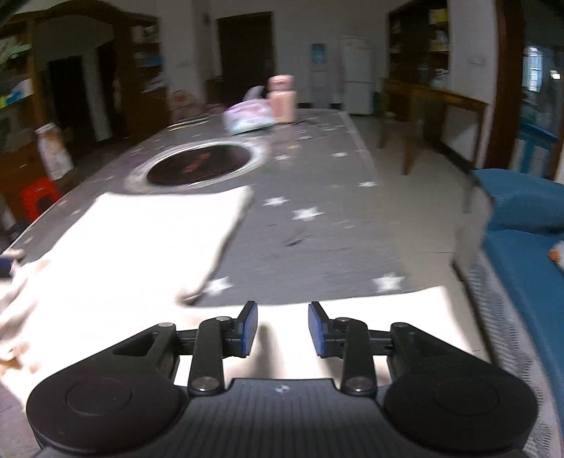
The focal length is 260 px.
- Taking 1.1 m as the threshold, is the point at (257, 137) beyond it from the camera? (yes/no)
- no
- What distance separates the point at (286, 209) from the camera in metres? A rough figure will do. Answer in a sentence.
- Along the camera's viewing axis, the point at (286, 209) is 0.3 m out.
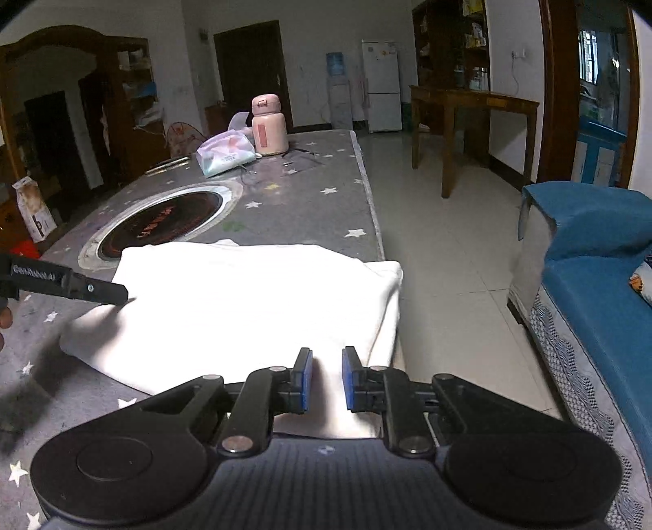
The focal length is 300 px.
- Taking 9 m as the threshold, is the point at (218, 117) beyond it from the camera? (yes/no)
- no
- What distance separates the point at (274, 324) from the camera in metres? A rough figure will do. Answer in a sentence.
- Along the camera's viewing axis, the point at (274, 324) is 0.2 m out.
